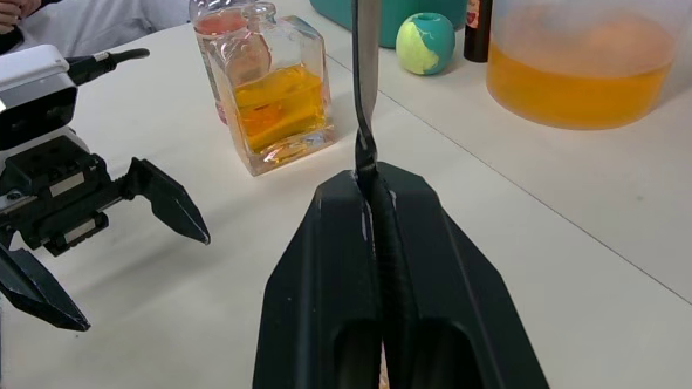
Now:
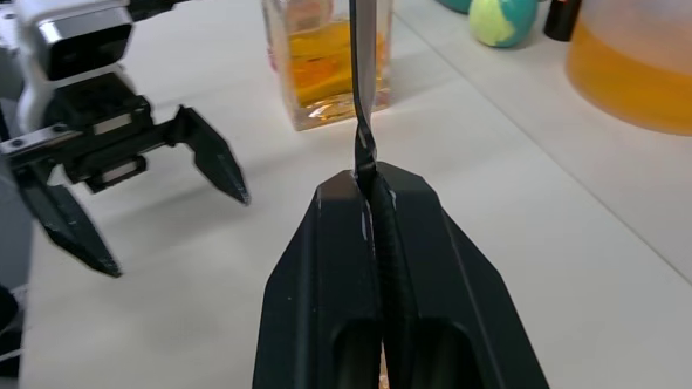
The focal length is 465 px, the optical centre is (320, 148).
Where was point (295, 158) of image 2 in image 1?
[255, 202]
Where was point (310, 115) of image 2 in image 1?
[265, 159]
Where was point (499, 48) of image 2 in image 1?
[427, 76]
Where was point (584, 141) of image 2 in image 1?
[514, 147]
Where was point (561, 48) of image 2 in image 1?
[481, 69]
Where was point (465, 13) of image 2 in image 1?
[392, 48]
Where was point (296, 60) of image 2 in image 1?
[244, 110]
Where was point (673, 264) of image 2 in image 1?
[605, 242]
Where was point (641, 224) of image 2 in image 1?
[573, 212]
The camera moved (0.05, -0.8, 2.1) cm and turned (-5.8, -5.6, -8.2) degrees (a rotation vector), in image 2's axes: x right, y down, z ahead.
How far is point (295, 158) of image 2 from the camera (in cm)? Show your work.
Match in image 1: (255, 202)
Lens distortion: small
With the camera's turn undone = (255, 202) rotated by (5.8, 5.6, 8.2) degrees = (297, 148)
Shift in y = 148 - 158 = -10 px
Pixels from centre = 148 - 148 = 0 px
Depth = (focal length · move down - pixels from centre · move ahead) / shift = (465 · (-0.8) - 0 · 2.1) / (-10) = (-372 - 0) / (-10) = -372 / (-10) = 37.2 cm
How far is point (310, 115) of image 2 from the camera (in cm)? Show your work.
Match in image 1: (265, 159)
Lens distortion: small
With the camera's turn undone = (265, 159) rotated by (5.8, 5.6, 8.2) degrees = (313, 107)
Shift in y = 107 - 115 = -8 px, too small to triangulate
Depth ≈ 38.9 cm
